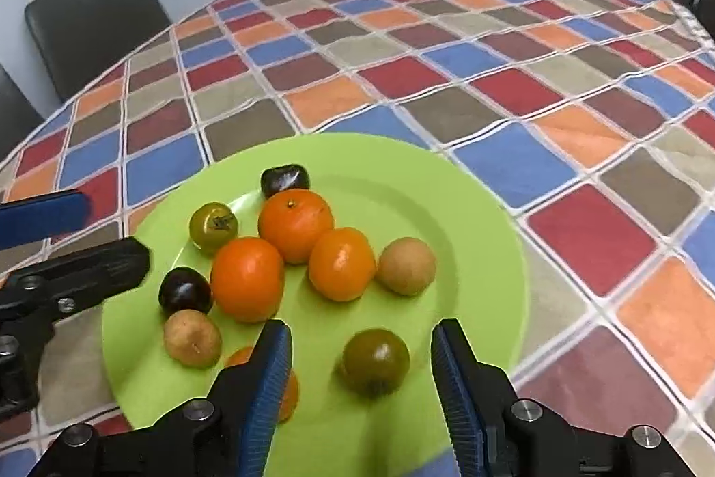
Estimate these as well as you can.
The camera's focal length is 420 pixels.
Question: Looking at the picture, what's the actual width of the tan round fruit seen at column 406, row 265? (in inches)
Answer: The tan round fruit seen at column 406, row 265: about 1.1 in.

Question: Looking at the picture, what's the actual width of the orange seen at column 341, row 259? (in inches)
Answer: The orange seen at column 341, row 259: about 1.2 in.

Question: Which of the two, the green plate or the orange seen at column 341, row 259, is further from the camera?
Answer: That would be the orange.

